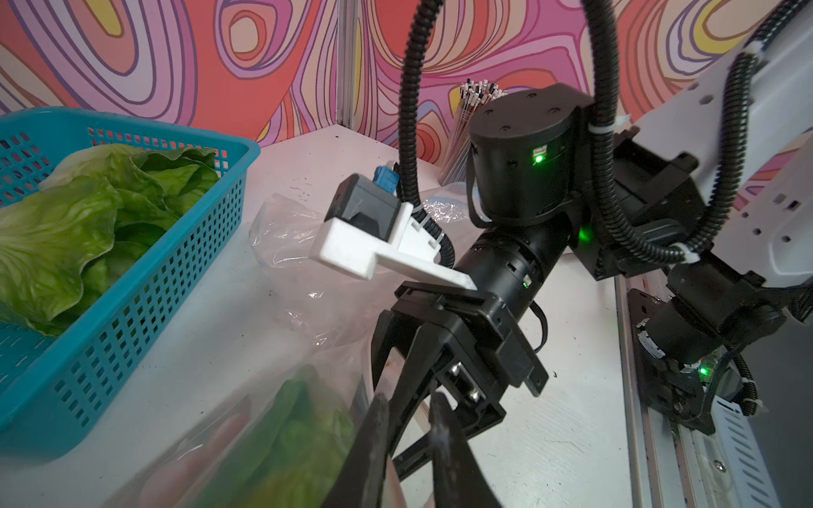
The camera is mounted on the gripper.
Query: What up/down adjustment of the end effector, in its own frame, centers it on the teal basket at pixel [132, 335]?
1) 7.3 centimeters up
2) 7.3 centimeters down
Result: 2
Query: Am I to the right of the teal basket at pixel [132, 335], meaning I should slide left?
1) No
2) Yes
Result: 2
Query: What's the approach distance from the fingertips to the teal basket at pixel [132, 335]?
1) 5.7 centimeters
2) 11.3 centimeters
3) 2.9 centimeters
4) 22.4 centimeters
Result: 2
